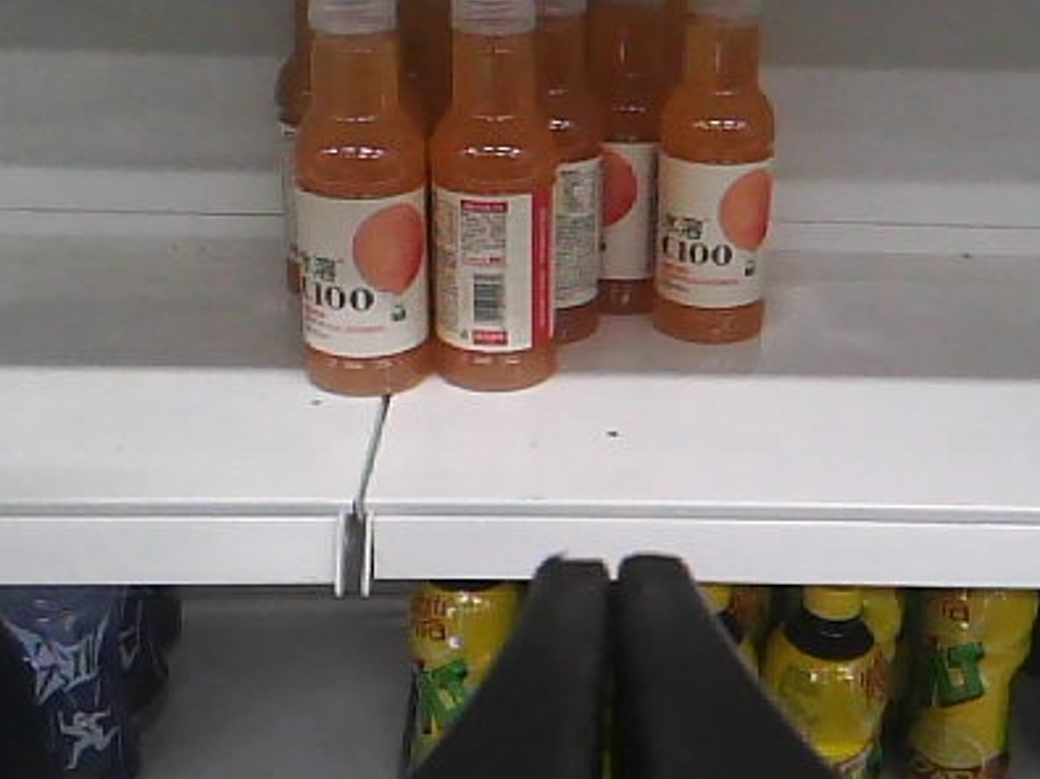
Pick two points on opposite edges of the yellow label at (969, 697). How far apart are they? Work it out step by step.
Physical span ≈ 5.7 cm
Endpoints: (913, 693), (1010, 701)
Span in pixels = sqrt((1010 - 913)^2 + (701 - 693)^2) = 97 px
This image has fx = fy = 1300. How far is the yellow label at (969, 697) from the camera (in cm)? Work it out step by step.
Distance = focal length * physical span / span in pixels = 1300 * 5.7 / 97 = 76.4 cm
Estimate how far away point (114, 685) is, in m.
0.786
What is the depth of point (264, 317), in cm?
74.1
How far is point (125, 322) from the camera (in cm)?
72.6
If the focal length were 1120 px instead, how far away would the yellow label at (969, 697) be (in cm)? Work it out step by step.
Distance = focal length * physical span / span in pixels = 1120 * 5.7 / 97 = 65.8 cm
